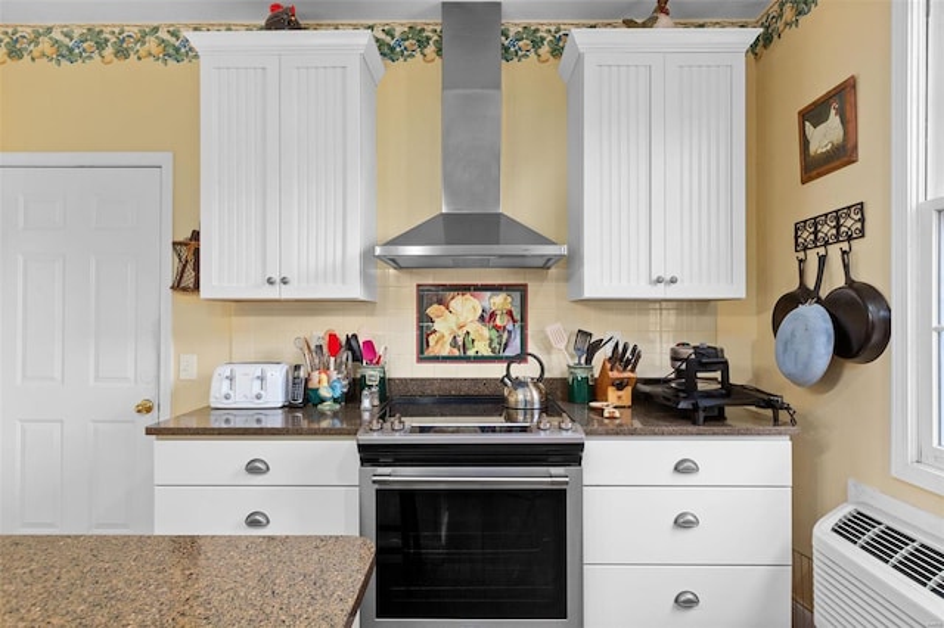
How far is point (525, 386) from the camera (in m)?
2.227
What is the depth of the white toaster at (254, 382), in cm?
236.3
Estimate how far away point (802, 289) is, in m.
2.232
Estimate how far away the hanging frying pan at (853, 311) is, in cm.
184.4
